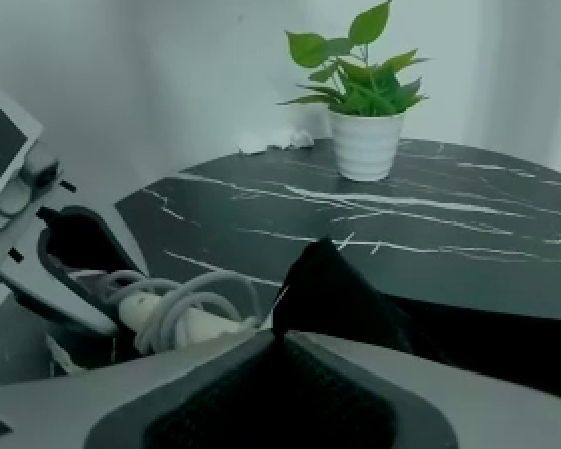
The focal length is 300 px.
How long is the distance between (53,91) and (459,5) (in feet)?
2.835

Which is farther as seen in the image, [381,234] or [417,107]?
[417,107]

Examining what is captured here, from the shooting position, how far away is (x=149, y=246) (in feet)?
1.072

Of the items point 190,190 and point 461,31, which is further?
point 461,31

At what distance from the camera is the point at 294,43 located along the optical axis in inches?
13.85

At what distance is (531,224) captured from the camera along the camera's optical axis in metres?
0.295

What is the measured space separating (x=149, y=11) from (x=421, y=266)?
48.1 cm

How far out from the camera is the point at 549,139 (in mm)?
508

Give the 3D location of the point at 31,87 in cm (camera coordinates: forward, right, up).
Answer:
(33.1, -35.4, 18.3)

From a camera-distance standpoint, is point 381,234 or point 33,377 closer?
point 33,377

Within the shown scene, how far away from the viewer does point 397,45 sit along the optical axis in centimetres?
55.6

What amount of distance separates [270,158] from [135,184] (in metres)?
0.232

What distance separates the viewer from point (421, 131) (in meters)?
0.703

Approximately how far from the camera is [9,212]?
0.152 m

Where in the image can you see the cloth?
(316, 276)

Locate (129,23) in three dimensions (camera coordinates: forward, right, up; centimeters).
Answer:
(35.5, -22.0, 28.4)

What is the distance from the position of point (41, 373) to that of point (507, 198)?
1.750ft

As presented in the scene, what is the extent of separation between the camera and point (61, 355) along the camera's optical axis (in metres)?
0.211

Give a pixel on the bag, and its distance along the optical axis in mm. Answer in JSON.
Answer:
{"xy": [545, 363], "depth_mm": 174}
